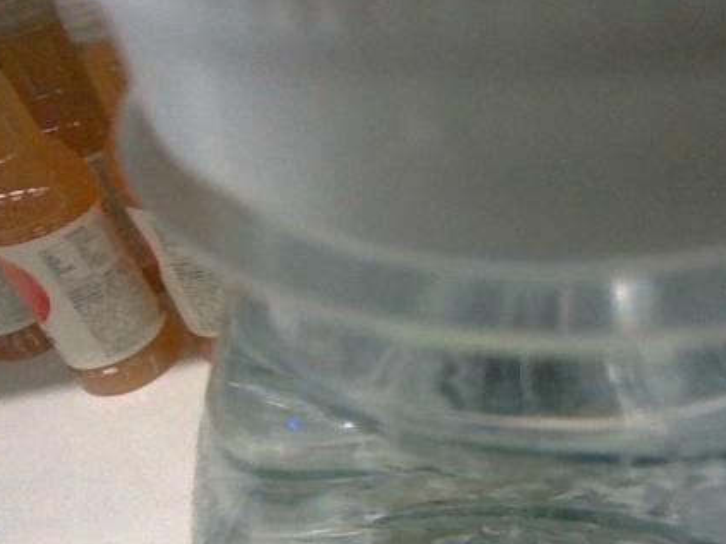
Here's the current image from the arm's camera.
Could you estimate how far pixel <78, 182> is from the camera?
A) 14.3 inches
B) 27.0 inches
A
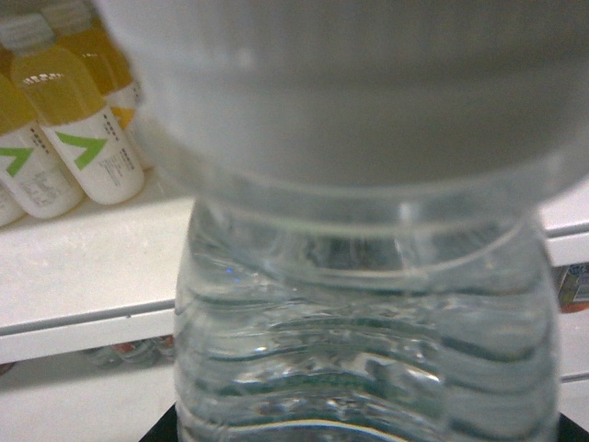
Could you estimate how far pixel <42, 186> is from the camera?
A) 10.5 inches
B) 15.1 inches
B
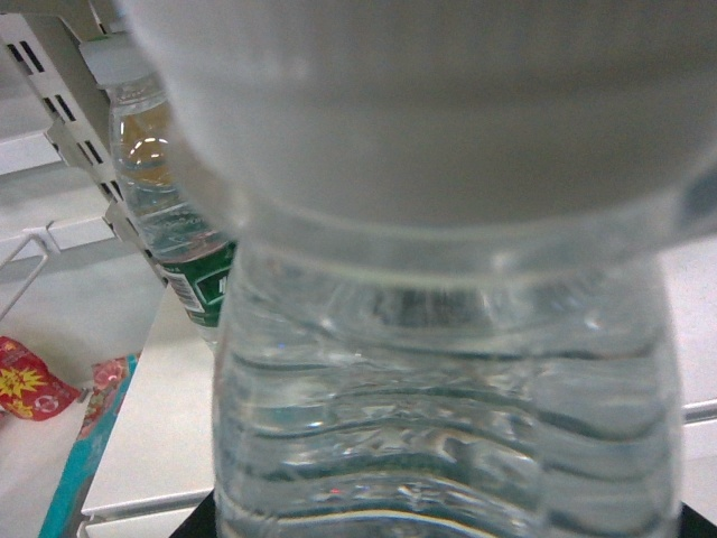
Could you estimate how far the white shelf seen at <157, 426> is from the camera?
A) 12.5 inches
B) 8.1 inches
A
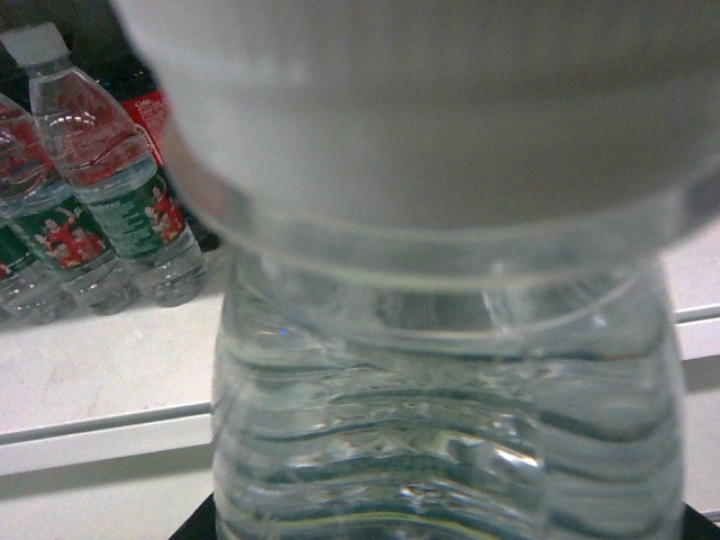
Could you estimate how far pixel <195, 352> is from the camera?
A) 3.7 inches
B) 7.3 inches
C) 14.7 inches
C
